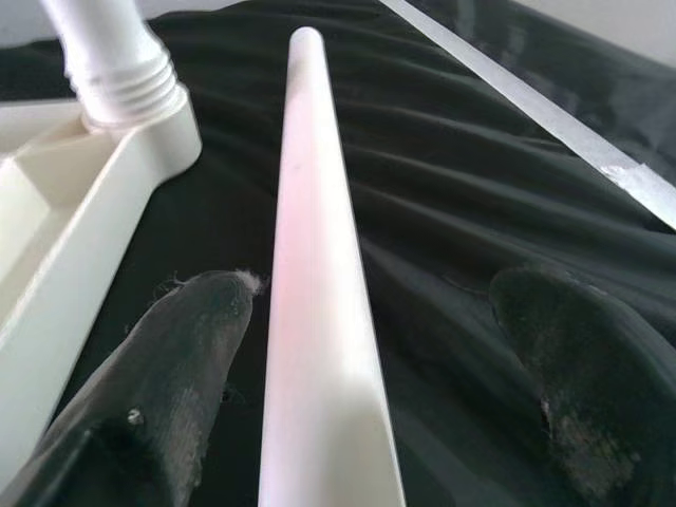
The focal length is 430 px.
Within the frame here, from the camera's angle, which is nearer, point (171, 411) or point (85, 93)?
point (171, 411)

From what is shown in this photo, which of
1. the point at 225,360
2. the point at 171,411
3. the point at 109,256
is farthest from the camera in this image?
the point at 109,256

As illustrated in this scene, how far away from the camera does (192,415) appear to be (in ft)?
0.219

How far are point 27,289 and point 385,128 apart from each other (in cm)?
24.1

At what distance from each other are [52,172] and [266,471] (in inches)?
9.40

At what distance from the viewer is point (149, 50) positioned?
0.798ft

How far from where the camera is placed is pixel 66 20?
22.0 cm

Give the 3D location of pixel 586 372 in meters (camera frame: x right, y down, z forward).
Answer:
(0.042, 0.021, 0.071)

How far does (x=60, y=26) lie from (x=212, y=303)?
0.227 metres

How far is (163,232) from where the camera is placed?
0.243 m

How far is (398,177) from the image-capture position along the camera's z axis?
0.270 metres

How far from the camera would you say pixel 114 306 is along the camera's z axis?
0.206 metres

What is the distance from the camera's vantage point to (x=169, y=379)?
6.3 cm

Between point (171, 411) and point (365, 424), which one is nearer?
point (171, 411)

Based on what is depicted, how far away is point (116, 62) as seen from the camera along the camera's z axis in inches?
9.29

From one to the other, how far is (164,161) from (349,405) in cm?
21.8

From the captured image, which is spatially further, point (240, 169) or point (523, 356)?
point (240, 169)

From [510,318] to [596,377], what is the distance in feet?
0.087

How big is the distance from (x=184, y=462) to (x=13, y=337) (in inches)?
5.31

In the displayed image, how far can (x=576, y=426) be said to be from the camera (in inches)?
2.86

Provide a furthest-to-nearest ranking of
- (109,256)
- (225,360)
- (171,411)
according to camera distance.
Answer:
(109,256), (225,360), (171,411)

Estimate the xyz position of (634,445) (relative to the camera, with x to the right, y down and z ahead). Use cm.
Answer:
(4.3, 2.9, 6.2)

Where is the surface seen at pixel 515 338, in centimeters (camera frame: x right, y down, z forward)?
(3.9, 2.0, 9.3)
